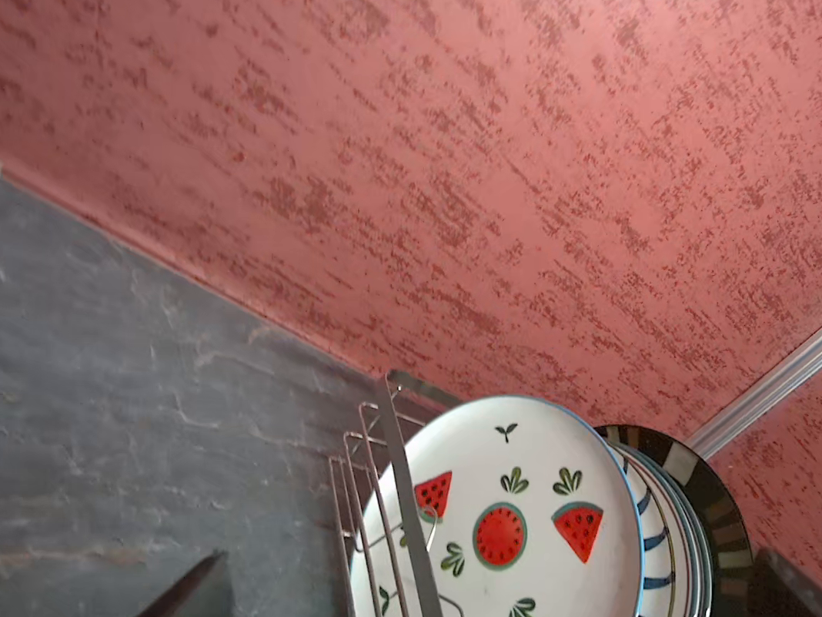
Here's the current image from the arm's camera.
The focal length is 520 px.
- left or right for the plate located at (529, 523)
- Right.
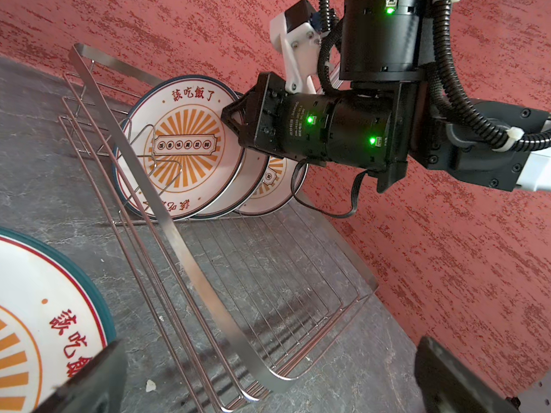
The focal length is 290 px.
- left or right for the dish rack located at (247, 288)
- Left.
